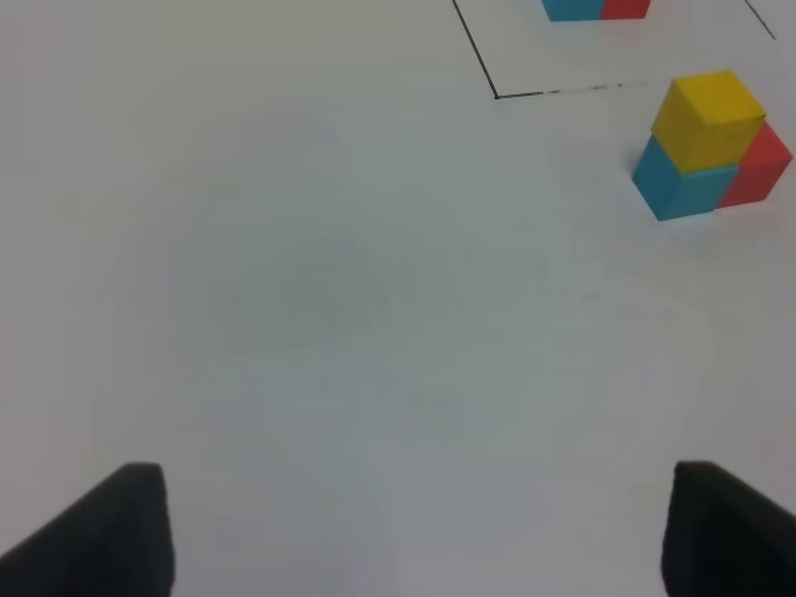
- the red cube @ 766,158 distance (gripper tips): 40.7 cm.
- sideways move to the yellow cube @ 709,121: Right 16.2 cm.
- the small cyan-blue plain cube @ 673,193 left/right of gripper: Right.
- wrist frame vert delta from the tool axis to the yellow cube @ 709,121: Up 0.6 cm.
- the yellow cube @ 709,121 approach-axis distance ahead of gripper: 31.1 cm.
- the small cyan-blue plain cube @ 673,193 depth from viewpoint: 45.2 cm.
